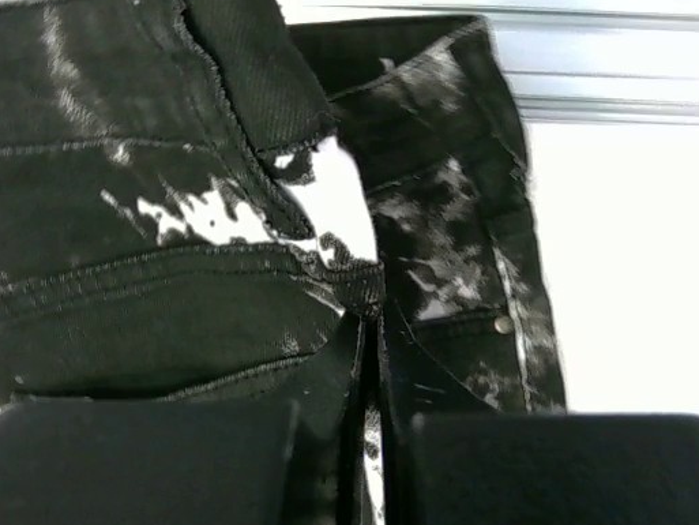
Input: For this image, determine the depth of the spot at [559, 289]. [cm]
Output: Approximately 22.6 cm.
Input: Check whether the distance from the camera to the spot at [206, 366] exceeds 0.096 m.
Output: Yes
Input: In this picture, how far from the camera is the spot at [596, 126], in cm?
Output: 21.1 cm from the camera.
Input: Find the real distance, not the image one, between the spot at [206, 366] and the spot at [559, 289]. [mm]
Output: About 149 mm, straight-line.
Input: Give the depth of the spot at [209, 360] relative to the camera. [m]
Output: Somewhere near 0.160 m.
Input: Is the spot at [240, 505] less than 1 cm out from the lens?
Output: No
